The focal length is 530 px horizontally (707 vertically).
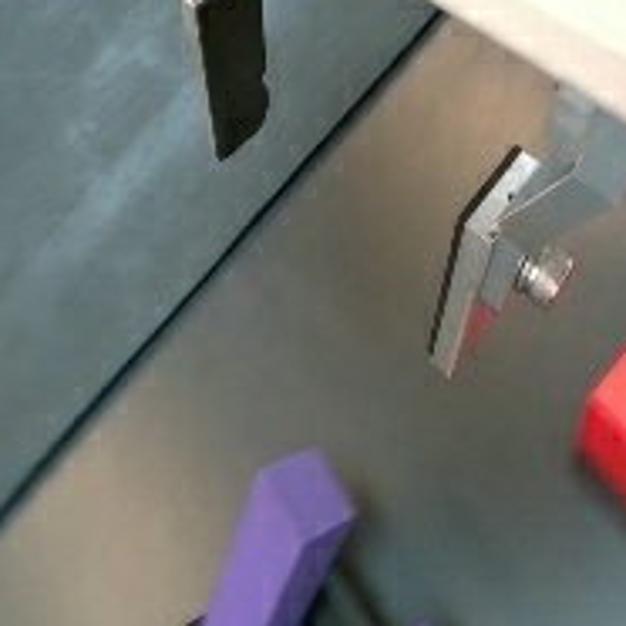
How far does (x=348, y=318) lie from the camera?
1.074 ft

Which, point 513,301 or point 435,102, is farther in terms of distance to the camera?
point 435,102

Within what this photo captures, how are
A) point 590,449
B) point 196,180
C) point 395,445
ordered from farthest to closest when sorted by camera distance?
point 196,180 > point 395,445 > point 590,449

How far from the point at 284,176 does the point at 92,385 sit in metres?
0.171

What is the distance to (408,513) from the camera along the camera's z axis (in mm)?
278

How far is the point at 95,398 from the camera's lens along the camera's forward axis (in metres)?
0.368

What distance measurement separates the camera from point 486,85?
0.352m

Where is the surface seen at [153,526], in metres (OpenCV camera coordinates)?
(-0.099, 0.100, 0.322)

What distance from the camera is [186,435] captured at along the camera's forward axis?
0.335 m

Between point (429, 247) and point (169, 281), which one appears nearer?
point (429, 247)

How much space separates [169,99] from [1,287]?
145mm

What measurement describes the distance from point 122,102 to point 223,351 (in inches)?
5.50

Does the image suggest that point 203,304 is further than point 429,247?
Yes

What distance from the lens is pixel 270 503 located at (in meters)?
0.206

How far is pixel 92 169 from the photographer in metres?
0.345

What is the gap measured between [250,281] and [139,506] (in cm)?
13.2

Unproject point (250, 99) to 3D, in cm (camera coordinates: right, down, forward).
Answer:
(-1.9, -4.9, 16.0)

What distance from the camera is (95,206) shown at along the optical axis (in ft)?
1.141

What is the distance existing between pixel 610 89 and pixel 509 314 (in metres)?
0.238

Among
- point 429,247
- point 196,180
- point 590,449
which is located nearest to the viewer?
point 590,449

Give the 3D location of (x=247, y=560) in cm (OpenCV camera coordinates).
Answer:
(-2.8, 7.9, 22.0)

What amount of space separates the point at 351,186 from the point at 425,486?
15.9 centimetres

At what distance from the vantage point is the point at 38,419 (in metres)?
0.353
